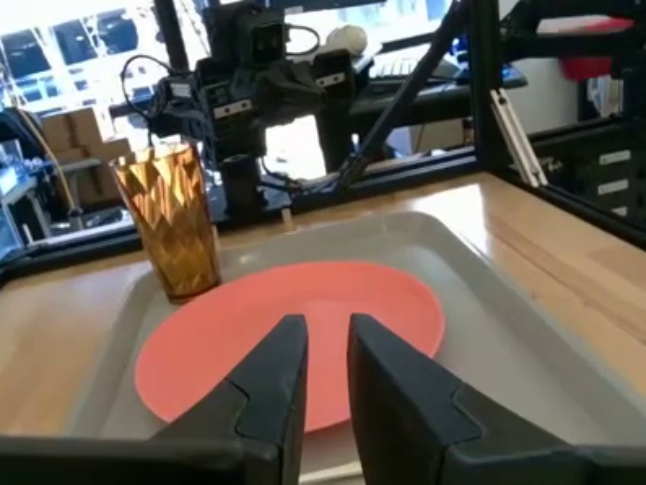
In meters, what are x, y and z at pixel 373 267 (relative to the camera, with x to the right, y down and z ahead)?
(0.047, 0.024, 0.513)

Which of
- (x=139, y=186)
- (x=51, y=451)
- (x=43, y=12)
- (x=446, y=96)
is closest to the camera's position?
(x=51, y=451)

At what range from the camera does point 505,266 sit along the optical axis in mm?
519

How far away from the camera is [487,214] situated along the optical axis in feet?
2.15

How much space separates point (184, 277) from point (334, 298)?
6.58 inches

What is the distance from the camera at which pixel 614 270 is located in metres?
0.48

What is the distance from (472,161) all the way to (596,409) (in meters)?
0.53

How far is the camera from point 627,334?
39.5 centimetres

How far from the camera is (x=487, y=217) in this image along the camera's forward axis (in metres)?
0.64

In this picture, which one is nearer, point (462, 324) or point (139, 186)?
point (462, 324)

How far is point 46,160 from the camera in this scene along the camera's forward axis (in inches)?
87.89

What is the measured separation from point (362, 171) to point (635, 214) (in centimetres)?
44.9

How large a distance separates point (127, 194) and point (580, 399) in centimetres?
41.9

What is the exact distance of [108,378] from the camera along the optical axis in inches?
16.42

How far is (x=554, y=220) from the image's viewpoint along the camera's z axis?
60.0 centimetres

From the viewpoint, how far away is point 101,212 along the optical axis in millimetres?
2630

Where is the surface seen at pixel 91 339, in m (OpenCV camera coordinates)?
(-0.236, 0.099, 0.516)

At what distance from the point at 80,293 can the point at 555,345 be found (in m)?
0.53

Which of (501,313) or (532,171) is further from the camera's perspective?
(532,171)

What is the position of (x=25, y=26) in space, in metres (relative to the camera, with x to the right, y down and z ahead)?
(-1.650, -1.197, 2.770)

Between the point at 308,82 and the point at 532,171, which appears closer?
the point at 308,82

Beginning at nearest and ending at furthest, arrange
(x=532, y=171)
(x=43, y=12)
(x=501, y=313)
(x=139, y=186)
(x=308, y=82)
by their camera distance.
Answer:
(x=501, y=313) < (x=139, y=186) < (x=308, y=82) < (x=532, y=171) < (x=43, y=12)

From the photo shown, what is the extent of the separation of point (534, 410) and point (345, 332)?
15.3 cm
